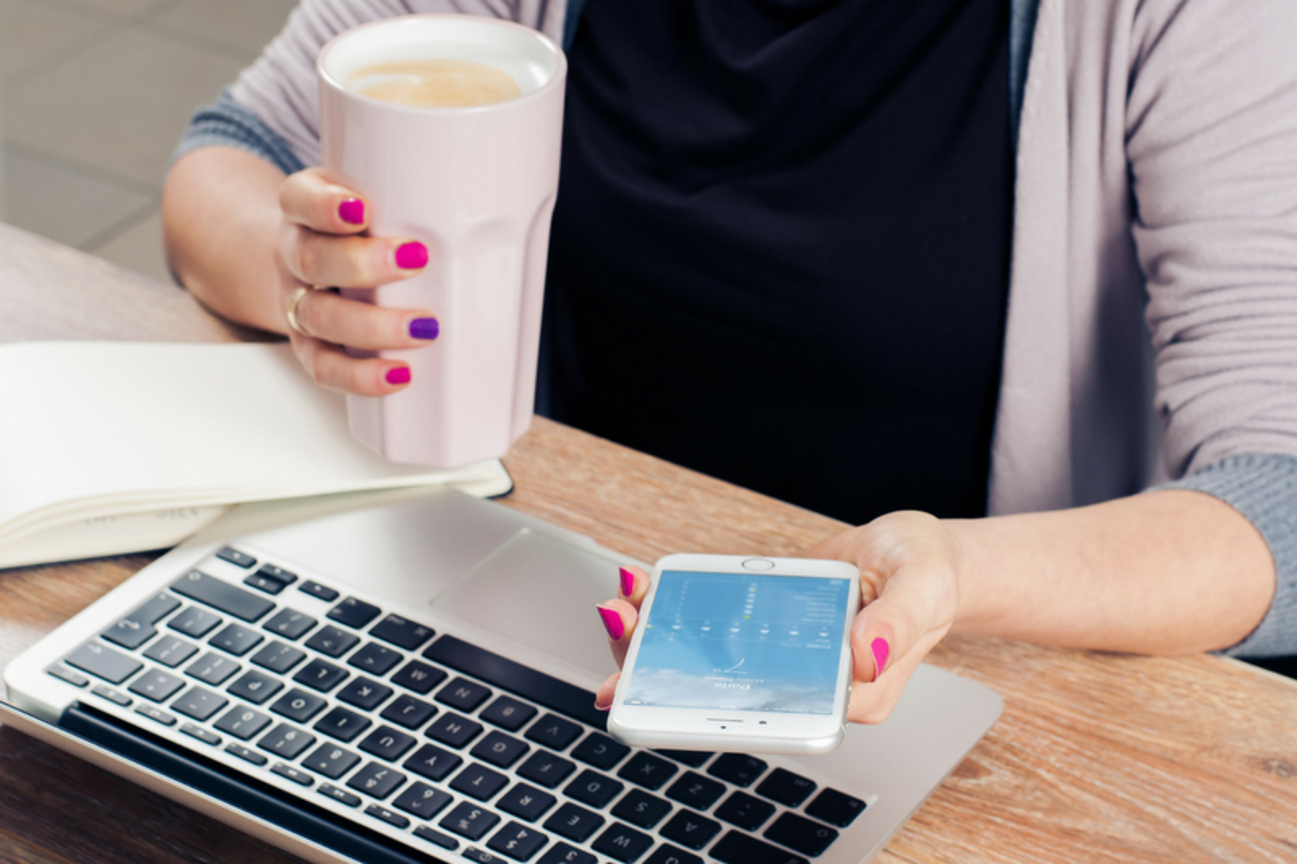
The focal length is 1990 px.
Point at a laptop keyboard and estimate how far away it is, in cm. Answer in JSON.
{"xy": [432, 730], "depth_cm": 62.1}
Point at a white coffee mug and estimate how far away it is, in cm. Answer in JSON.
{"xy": [456, 222], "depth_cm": 64.3}
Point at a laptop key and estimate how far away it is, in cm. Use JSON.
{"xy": [222, 597], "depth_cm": 66.6}
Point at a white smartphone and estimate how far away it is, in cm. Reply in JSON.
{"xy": [741, 655], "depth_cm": 60.0}
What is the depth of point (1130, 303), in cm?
91.8
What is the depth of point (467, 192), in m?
0.638
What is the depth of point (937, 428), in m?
0.951
